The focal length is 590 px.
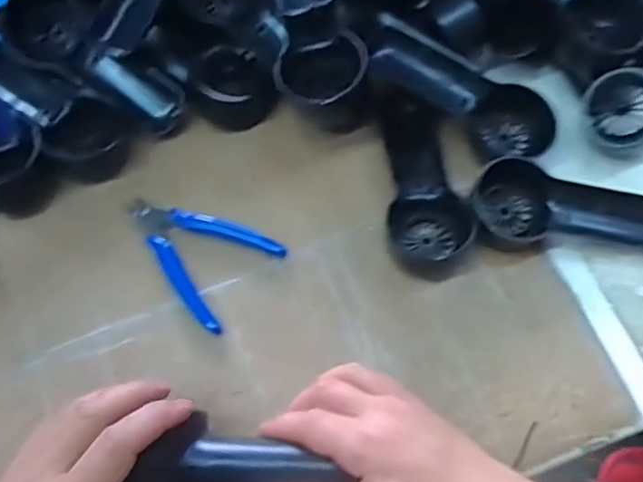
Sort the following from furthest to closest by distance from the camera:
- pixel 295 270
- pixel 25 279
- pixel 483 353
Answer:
pixel 25 279
pixel 295 270
pixel 483 353

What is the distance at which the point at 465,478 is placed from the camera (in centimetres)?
30.3

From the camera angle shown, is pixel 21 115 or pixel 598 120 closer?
pixel 598 120

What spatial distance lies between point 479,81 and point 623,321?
0.204 metres

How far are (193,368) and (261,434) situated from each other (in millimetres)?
83

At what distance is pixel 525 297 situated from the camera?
0.406 metres

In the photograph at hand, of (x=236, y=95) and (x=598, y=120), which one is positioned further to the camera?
(x=236, y=95)

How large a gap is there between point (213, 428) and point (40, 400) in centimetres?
12.5

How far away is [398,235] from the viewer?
1.378 ft

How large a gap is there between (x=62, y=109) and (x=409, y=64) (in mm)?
274

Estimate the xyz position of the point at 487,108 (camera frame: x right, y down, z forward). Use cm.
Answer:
(12.6, -10.0, 44.8)

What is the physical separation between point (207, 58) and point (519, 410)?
13.62 inches

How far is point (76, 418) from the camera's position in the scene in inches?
12.43

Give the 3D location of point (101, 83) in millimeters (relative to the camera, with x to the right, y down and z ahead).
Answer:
(-180, -128, 503)

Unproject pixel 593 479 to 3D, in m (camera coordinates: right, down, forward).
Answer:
(0.484, 0.425, 1.003)

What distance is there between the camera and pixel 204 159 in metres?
0.478

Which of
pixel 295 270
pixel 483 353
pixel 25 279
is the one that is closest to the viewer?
pixel 483 353

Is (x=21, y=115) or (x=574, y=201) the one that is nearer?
(x=574, y=201)

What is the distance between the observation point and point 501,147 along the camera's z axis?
0.449m

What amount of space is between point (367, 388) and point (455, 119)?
218 millimetres

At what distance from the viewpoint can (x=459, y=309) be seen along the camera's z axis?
1.336ft

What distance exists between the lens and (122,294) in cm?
52.2

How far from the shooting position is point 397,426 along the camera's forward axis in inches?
12.59
